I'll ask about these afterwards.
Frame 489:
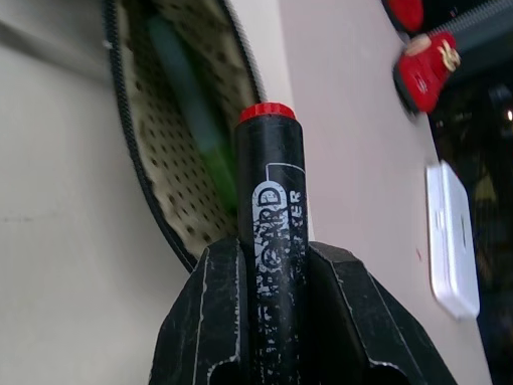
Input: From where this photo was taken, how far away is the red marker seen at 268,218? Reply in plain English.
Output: The camera is 9.1 cm from the red marker seen at 268,218.
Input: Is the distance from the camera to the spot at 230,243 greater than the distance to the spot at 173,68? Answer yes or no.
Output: No.
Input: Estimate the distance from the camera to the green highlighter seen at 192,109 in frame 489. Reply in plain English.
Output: Roughly 17.3 cm.
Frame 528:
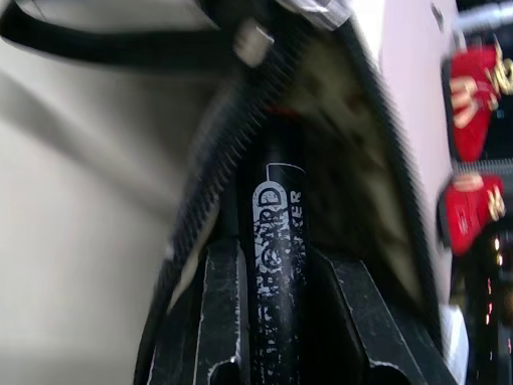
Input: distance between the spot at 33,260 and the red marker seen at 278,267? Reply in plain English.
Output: roughly 7.2 cm
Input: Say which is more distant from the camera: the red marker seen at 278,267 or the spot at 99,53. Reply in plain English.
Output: The spot at 99,53, I'd say.
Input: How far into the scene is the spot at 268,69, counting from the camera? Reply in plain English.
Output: Close to 6.8 cm.
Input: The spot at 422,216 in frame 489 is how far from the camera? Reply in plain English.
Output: It's 53.6 cm away.
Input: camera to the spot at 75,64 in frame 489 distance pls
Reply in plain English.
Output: Its depth is about 18.4 cm.
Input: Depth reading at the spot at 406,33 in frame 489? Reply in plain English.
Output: 69.2 cm, roughly.
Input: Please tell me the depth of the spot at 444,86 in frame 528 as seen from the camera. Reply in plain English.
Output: Maybe 57.6 cm.
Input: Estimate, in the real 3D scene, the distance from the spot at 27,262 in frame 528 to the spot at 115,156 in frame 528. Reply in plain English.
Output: Best guess: 4.4 cm.
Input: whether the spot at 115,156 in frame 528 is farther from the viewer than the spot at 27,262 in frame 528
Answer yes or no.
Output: Yes.
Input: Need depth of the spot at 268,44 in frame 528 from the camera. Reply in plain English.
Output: It's about 6.8 cm away.
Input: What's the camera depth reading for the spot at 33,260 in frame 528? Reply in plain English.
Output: The camera is 10.8 cm from the spot at 33,260 in frame 528.
